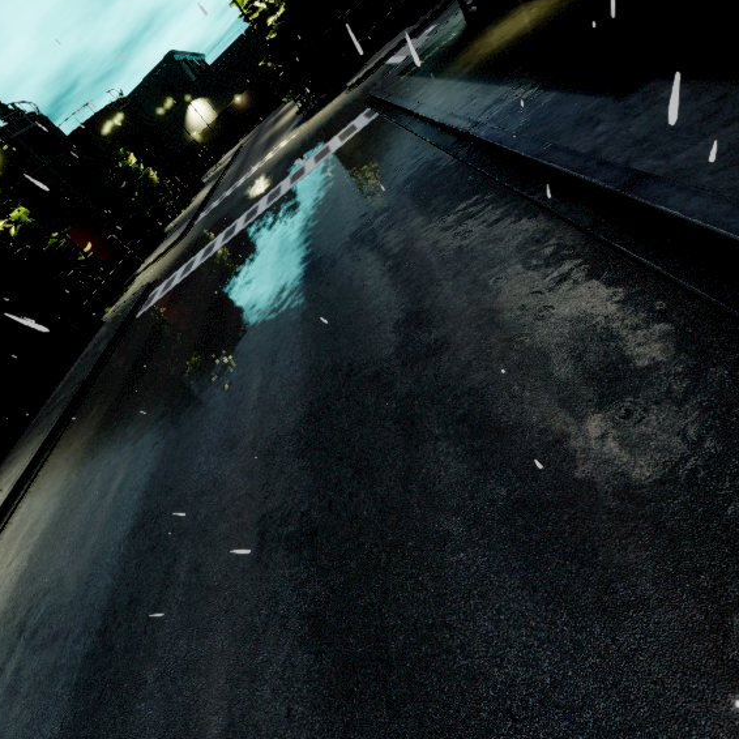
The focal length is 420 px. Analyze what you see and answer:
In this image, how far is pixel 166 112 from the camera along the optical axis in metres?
75.5

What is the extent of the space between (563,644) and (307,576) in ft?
7.72

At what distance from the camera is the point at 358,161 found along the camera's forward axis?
13923 millimetres

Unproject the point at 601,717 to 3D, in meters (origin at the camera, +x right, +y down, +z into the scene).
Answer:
(1.26, 1.90, 2.23)

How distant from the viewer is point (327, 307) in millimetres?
7875

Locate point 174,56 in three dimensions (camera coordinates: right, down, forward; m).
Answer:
(-32.83, -52.31, 71.72)

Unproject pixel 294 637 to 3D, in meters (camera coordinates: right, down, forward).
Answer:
(-0.68, 2.41, 3.64)

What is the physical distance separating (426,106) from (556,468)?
1193 centimetres

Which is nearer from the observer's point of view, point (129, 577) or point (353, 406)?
point (353, 406)

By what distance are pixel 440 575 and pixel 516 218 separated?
16.1ft

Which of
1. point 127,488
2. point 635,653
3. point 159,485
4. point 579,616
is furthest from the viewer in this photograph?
point 127,488

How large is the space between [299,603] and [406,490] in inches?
57.7

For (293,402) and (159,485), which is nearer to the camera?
(293,402)

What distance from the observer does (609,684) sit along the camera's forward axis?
90.5 inches

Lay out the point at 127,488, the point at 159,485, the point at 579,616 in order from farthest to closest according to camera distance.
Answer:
1. the point at 127,488
2. the point at 159,485
3. the point at 579,616

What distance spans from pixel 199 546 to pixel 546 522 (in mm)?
4376

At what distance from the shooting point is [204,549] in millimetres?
5246

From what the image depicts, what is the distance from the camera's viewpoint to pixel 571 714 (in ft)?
7.56

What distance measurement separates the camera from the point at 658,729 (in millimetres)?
2086

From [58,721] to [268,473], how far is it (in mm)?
3701

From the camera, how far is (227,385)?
27.0 ft

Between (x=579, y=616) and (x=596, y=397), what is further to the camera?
(x=596, y=397)

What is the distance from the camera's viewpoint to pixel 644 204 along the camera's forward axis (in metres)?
4.29
